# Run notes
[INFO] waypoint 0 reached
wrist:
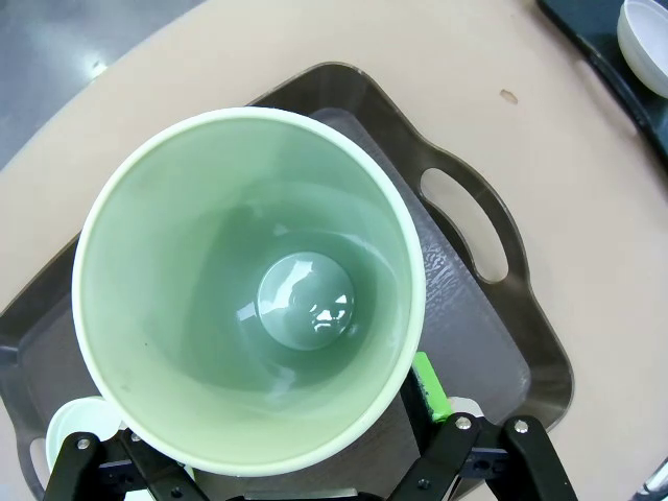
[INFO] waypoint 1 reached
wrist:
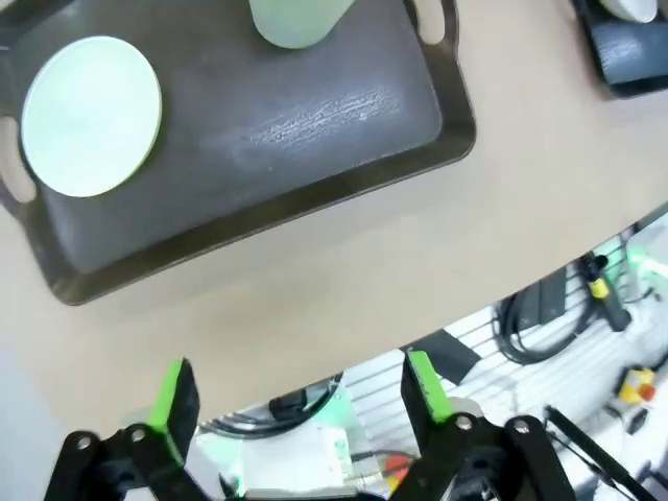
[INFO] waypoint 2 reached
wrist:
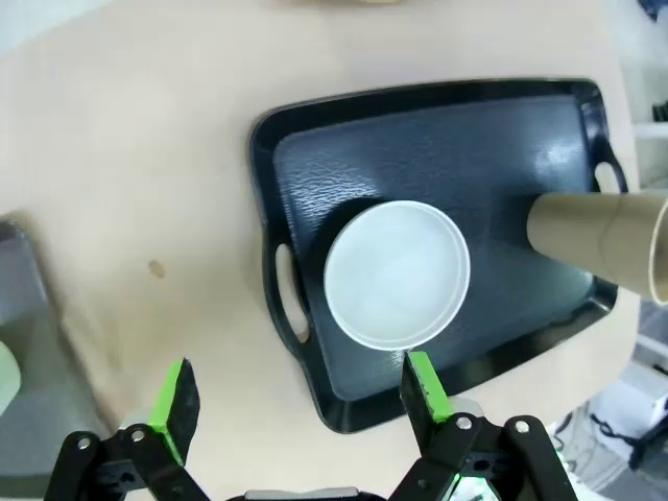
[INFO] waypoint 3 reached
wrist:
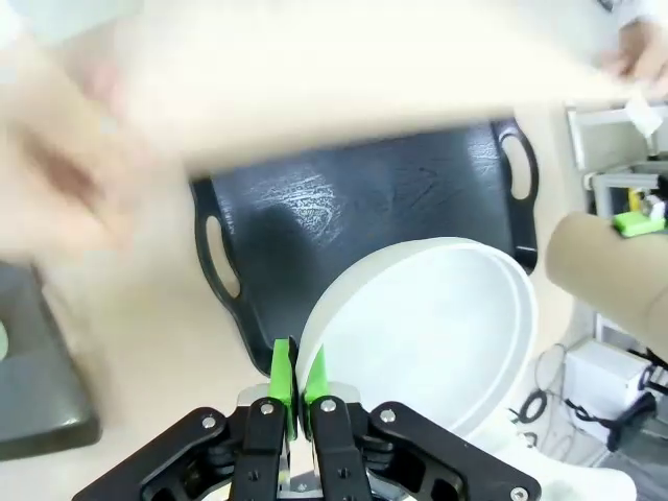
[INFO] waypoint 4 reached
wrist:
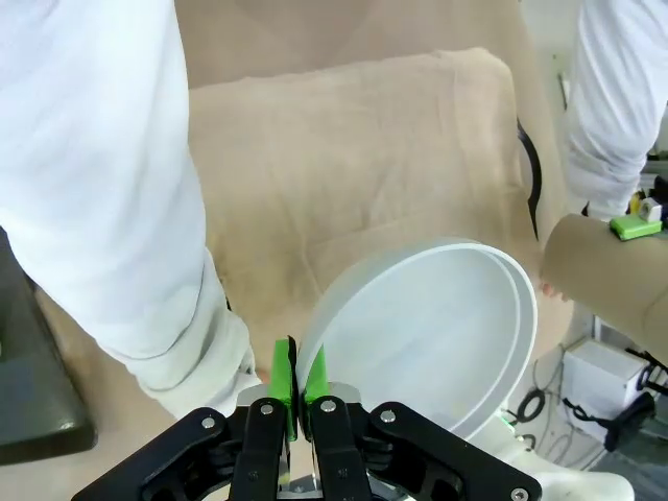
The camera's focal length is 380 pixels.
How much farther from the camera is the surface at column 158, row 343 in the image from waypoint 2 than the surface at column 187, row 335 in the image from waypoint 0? 177 mm
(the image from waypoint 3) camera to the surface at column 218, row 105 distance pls ~352 mm
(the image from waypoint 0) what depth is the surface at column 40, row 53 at ~300 mm
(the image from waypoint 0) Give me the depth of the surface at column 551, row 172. ~247 mm
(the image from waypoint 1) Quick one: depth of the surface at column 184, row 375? ~125 mm
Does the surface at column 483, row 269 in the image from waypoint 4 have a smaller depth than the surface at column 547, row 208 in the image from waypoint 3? Yes
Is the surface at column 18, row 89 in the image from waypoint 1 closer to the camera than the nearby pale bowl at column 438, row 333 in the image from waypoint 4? No
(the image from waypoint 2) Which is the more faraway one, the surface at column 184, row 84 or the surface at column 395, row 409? The surface at column 395, row 409
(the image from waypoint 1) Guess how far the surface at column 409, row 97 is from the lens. ~298 mm
